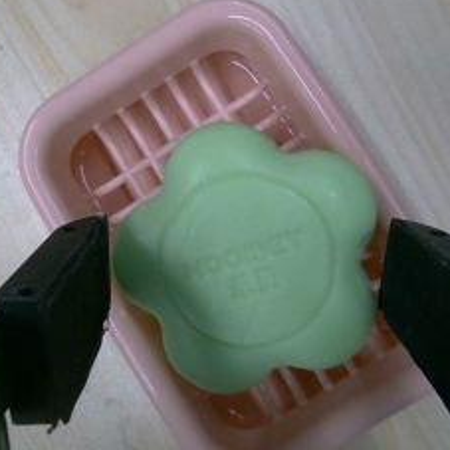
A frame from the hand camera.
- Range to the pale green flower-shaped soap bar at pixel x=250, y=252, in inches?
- I'd say 3.8 in.
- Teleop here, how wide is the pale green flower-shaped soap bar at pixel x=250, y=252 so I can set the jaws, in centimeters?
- I'd estimate 5.5 cm.
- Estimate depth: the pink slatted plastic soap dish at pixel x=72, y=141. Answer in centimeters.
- Approximately 12.6 cm.
